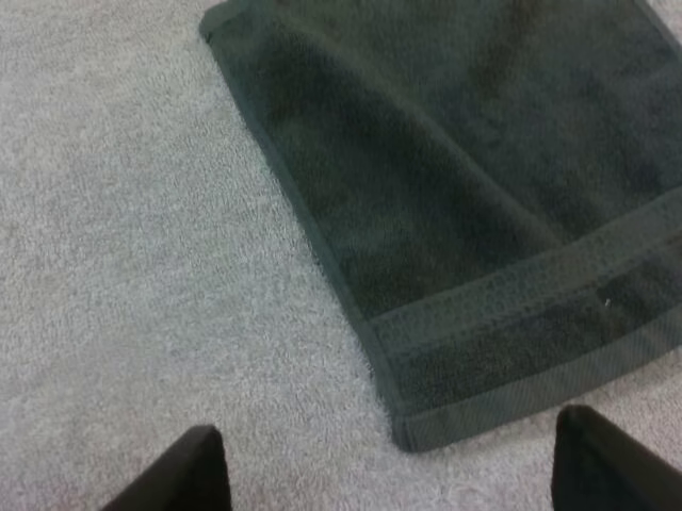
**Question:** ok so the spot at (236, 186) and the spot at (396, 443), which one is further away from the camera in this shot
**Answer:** The spot at (236, 186).

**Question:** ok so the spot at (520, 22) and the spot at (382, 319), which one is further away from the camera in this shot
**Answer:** The spot at (520, 22).

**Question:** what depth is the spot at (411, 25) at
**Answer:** About 15.2 inches.

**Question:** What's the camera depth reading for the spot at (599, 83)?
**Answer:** About 14.3 inches.

